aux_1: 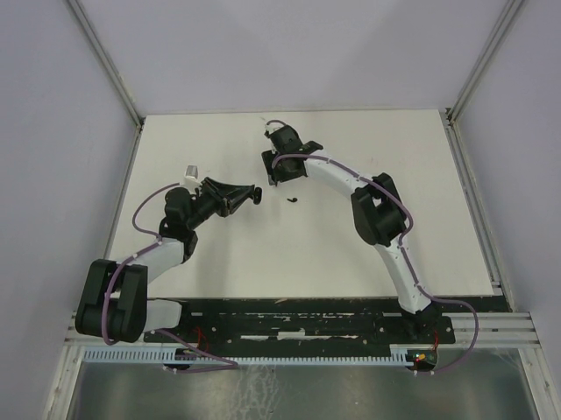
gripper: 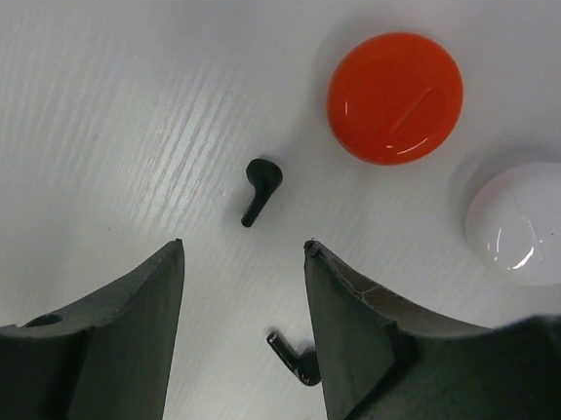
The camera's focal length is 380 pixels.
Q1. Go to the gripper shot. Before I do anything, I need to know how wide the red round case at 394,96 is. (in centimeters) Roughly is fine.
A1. To grasp the red round case at 394,96, the gripper must open about 5 centimeters.

